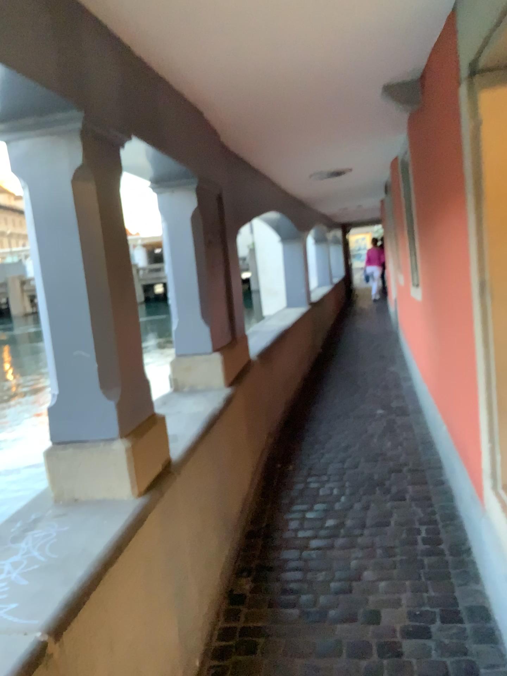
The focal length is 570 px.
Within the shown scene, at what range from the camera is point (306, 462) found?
3.76m

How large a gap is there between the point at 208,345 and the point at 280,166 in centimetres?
190

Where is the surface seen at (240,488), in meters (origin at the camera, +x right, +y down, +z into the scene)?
(-0.06, 0.84, 3.02)

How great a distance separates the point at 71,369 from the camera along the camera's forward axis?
173 cm

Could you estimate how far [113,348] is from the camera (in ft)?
5.70

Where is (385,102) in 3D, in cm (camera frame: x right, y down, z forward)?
(67, -115, 287)

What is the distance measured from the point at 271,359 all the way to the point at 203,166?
198 cm

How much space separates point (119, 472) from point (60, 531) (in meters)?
0.25

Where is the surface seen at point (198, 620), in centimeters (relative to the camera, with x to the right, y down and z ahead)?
(-19, 104, 204)

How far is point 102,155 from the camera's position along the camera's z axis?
67.9 inches

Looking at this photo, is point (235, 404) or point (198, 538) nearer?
point (198, 538)

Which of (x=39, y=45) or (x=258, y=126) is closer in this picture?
(x=39, y=45)

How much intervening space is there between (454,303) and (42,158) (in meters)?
1.64

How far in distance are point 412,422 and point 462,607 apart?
224 cm

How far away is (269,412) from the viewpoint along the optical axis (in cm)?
422

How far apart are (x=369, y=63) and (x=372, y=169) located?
2.46m

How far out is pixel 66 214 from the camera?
166 cm

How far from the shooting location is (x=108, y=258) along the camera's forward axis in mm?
1712

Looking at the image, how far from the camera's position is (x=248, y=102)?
2.74 m

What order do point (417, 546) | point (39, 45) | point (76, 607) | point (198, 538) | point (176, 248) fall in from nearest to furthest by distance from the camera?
point (76, 607) → point (39, 45) → point (198, 538) → point (417, 546) → point (176, 248)

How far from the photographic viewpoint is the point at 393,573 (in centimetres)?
236

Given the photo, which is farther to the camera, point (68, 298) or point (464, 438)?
point (464, 438)

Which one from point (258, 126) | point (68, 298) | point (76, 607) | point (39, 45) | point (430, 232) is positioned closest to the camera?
point (76, 607)
